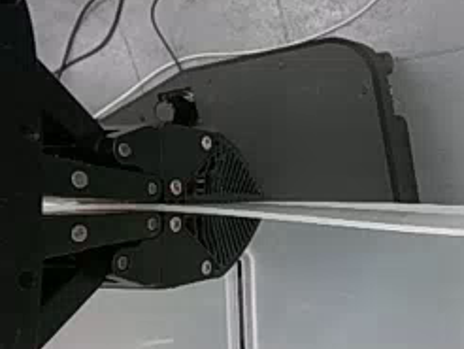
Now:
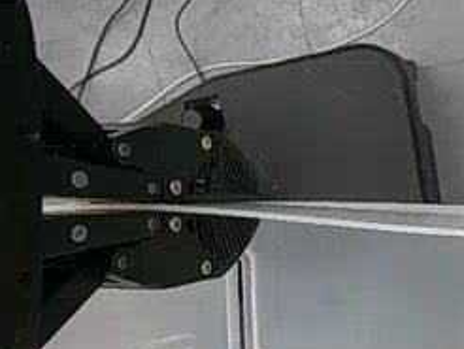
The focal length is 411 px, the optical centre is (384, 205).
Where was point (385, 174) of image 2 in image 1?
[357, 166]
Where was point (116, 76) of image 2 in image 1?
[92, 66]
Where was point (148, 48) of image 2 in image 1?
[124, 37]
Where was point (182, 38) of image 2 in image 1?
[158, 28]
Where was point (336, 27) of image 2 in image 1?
[314, 17]
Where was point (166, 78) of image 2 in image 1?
[144, 68]
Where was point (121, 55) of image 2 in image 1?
[97, 45]
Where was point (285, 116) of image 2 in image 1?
[258, 108]
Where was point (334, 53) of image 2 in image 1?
[305, 47]
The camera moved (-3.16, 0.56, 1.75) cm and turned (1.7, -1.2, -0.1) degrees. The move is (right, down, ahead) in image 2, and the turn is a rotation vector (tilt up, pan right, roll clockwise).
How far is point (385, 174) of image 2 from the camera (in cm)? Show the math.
Match in image 1: (357, 166)
Lens distortion: small
With the camera's turn undone = (357, 166) rotated by (-1.7, 1.2, 0.1) degrees = (366, 178)
Disparity in x = 366 - 385 = -19 px
Pixels from centre = 366 - 384 = -18 px
Depth = (focal length · move right - pixels from centre · move ahead) / disparity = (411 · (-3.16) - (-18) · 1.75) / (-19) = (-1298.76 - (-31.5)) / (-19) = -1267.26 / (-19) = 66.7 cm
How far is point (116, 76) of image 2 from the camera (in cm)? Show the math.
Match in image 1: (92, 66)
Lens distortion: small
With the camera's turn undone = (92, 66) rotated by (-1.7, 1.2, 0.1) degrees = (108, 81)
Disparity in x = 108 - 116 = -8 px, too small to triangulate
Depth by eye ≈ 105.6 cm
